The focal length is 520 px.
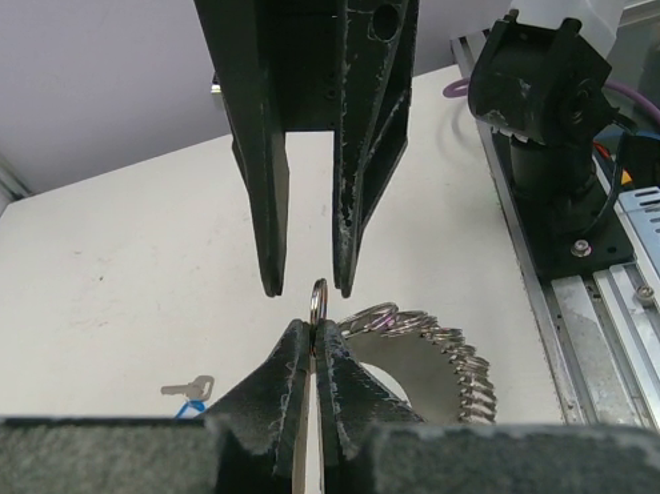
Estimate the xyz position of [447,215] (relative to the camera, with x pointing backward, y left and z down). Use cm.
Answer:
(-48.5, -10.8, -2.9)

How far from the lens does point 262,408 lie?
0.084m

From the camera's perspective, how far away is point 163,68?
716 mm

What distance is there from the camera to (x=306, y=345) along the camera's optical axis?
0.123 meters

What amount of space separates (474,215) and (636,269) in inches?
5.40

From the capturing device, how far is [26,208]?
2.554ft

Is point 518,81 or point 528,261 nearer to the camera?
point 518,81

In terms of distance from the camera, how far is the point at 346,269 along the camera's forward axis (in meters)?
0.163

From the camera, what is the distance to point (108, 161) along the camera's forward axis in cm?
83.0

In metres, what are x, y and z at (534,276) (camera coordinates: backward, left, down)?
(-0.414, -0.161, 0.023)

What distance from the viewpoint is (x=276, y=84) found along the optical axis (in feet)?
0.581

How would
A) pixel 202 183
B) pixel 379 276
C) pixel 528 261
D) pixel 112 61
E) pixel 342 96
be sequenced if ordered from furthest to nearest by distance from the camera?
pixel 112 61 → pixel 202 183 → pixel 379 276 → pixel 528 261 → pixel 342 96

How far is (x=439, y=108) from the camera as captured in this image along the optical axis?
0.600m

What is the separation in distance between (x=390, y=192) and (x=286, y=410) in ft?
1.516

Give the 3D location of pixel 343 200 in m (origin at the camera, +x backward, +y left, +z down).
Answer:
(-0.158, -0.004, -0.014)

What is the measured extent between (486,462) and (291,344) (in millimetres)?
92

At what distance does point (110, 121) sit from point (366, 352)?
73.6 cm

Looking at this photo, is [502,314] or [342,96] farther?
[502,314]

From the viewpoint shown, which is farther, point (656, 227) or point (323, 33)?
point (656, 227)

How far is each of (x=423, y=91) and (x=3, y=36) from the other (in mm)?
553

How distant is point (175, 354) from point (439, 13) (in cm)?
51.9

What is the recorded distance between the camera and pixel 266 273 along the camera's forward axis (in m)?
0.164

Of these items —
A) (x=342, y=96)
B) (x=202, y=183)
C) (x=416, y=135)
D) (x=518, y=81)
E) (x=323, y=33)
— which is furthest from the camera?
(x=202, y=183)
